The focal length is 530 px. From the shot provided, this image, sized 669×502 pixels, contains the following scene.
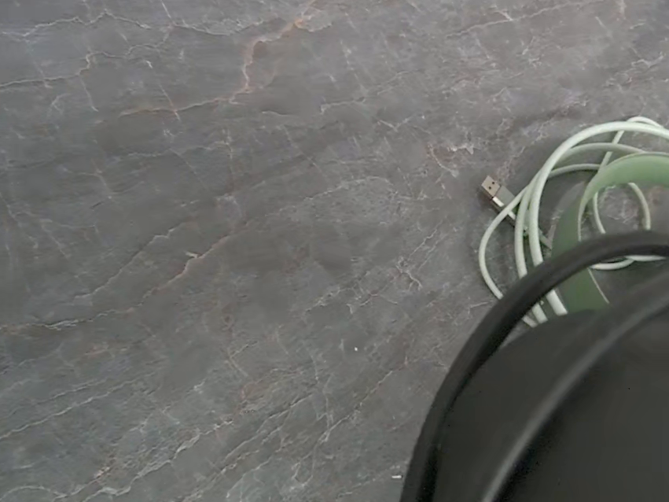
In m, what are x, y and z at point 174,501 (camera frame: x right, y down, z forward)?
(-0.076, 0.117, 0.273)

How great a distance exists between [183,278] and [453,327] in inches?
6.45

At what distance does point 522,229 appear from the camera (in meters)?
0.360

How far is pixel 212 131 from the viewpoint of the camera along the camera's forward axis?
349 millimetres

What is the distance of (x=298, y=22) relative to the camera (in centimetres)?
39.2

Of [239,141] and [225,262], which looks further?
[239,141]

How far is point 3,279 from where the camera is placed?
0.298m

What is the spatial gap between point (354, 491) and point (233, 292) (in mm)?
125

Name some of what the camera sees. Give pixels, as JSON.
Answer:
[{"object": "black headset", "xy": [612, 447]}]

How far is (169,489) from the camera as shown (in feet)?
0.901

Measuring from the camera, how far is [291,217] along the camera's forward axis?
33.7 cm

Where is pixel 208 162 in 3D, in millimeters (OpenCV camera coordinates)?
(-73, -50, 341)

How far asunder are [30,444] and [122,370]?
0.158 feet

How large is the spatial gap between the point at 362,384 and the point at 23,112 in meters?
0.239

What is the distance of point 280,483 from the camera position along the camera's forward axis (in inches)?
11.12

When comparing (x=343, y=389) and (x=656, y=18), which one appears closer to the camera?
(x=343, y=389)

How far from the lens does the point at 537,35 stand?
43.8cm

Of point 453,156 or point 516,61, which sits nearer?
point 453,156
